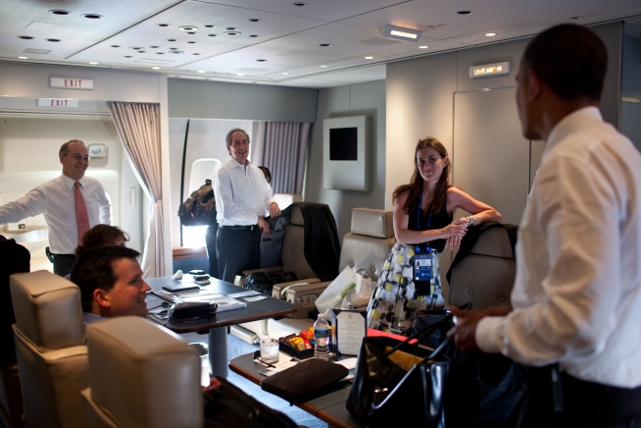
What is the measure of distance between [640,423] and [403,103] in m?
5.37

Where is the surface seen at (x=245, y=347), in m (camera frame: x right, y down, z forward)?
(-0.71, 1.25, 5.70)

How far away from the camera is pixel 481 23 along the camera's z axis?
4598 mm

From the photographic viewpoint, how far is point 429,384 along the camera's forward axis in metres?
1.80

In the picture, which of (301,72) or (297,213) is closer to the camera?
(297,213)

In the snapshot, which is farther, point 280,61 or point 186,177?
point 186,177

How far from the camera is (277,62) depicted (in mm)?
6461

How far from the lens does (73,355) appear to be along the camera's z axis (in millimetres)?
1938

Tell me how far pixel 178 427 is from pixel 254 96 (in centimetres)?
740

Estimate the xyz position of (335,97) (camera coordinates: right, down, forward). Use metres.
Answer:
(0.22, -1.68, 8.72)

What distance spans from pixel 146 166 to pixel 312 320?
10.9 feet

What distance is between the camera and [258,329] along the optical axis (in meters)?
5.60

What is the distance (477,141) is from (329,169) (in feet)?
10.0

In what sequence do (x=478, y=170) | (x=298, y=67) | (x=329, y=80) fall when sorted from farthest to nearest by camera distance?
(x=329, y=80) → (x=298, y=67) → (x=478, y=170)

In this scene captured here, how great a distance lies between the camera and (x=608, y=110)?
4.78 meters

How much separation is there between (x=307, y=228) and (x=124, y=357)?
177 inches

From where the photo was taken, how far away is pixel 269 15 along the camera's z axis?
13.8 ft

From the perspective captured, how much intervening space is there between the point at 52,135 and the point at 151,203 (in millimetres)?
1384

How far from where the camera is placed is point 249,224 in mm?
6008

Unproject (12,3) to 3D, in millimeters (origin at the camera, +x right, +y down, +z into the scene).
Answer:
(-1963, -1339, 3844)

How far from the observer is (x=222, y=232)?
6094 mm

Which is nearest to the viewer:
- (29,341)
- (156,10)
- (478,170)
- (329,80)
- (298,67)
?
(29,341)

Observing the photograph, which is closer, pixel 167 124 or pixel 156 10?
pixel 156 10
